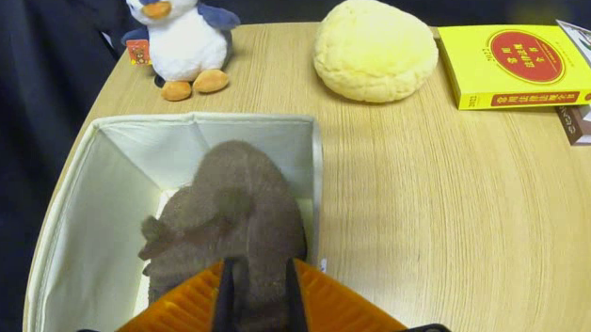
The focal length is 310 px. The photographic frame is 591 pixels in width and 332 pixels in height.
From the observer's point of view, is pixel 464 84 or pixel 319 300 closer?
pixel 319 300

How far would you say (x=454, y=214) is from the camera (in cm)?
32.7

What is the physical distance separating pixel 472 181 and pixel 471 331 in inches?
8.33

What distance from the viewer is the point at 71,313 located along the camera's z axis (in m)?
0.18

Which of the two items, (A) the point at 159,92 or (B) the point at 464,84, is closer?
(B) the point at 464,84

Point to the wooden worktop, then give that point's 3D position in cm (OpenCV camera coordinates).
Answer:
[475,213], at (21.8, 7.0, 32.3)

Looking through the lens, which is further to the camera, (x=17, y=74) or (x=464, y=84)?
(x=17, y=74)

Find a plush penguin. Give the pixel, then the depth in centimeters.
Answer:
(179, 35), 36.0 centimeters

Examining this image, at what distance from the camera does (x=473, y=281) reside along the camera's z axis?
11.27 inches

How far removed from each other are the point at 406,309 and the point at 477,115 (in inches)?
12.31

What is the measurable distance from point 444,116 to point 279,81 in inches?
9.79

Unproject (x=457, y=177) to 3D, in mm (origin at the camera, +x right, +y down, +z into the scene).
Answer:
(203, 20, 348)

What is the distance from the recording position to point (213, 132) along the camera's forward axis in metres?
0.23

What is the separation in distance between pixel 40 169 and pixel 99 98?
39.7 cm

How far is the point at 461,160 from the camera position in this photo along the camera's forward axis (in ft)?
1.18

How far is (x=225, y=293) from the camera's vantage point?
4.46 inches

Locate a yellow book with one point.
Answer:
(518, 66)

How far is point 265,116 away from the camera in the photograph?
0.21 metres

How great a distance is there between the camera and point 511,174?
34.0 centimetres

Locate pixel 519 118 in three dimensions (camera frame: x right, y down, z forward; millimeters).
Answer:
(352, -73, 381)

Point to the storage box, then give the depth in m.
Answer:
[89,204], 0.213 m

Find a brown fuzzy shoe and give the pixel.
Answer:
(226, 213)

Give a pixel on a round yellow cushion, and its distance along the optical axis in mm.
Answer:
(374, 51), 330 mm
